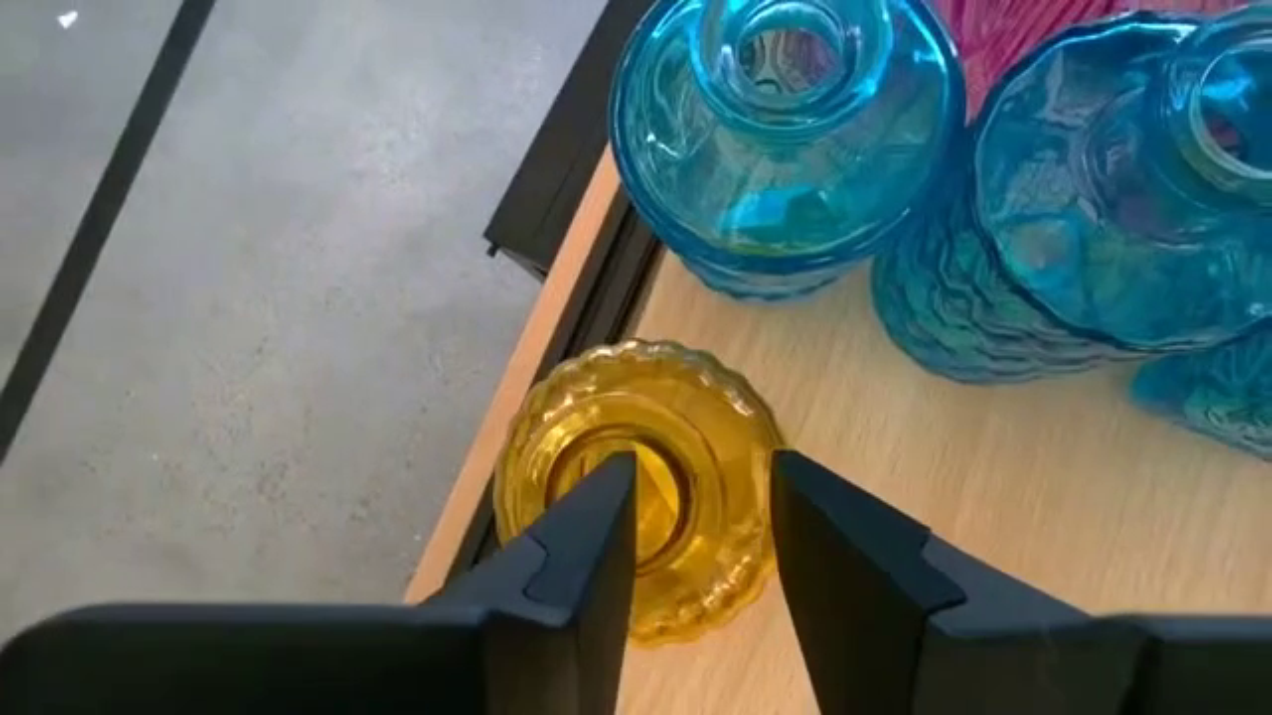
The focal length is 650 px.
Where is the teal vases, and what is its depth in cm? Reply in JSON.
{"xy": [784, 138], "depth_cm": 11.2}
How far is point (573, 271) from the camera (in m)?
0.237
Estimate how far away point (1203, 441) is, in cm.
17.7
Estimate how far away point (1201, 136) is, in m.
0.089
